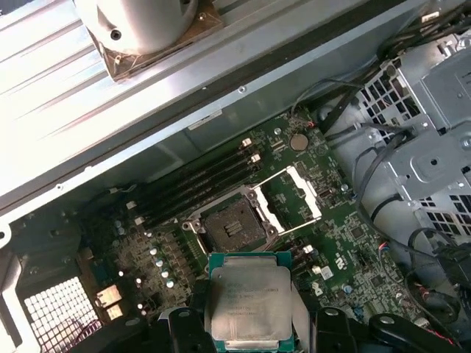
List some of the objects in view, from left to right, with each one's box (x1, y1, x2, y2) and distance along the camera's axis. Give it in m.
1. green motherboard: [88, 113, 419, 322], 0.338 m
2. black RAM slot: [138, 160, 248, 217], 0.339 m
3. black cable: [325, 123, 405, 141], 0.355 m
4. black cable: [370, 193, 403, 222], 0.338 m
5. black cable: [408, 227, 457, 268], 0.317 m
6. black cable: [424, 290, 461, 324], 0.305 m

